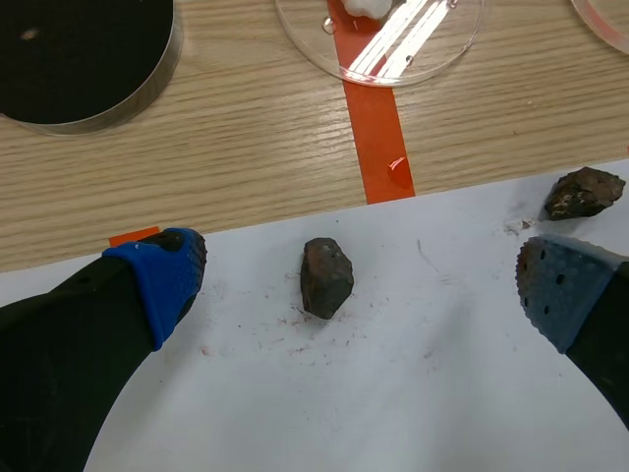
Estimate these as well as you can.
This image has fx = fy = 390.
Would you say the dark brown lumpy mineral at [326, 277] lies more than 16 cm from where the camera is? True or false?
false
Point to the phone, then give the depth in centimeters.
can't see any phone
